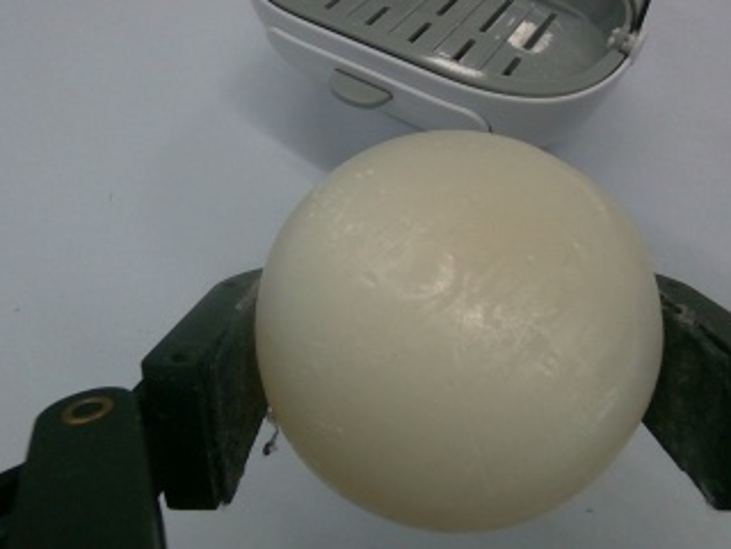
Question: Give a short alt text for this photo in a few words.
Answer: Black gripper holding a cream ball near a slotted container

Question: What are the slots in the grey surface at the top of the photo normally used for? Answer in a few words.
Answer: Letting water drain through

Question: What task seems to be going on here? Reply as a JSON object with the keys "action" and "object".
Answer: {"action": "holding with a gripper", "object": "cream-coloured ball"}

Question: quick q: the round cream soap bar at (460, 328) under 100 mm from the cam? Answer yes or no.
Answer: Yes

